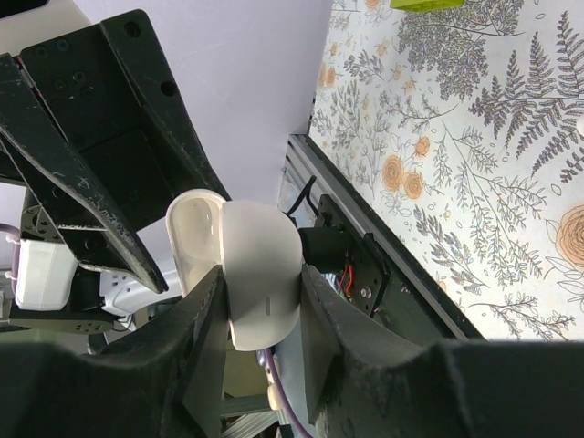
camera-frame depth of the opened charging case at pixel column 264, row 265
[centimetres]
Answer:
12.2 cm.
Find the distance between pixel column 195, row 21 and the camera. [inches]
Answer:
I'd estimate 24.2 in.
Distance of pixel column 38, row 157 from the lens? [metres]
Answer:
Looks like 0.156 m.
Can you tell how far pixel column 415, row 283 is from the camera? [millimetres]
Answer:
404 mm.
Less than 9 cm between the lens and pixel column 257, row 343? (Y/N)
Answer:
N.
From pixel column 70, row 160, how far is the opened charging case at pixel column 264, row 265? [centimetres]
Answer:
9.9 cm or so.
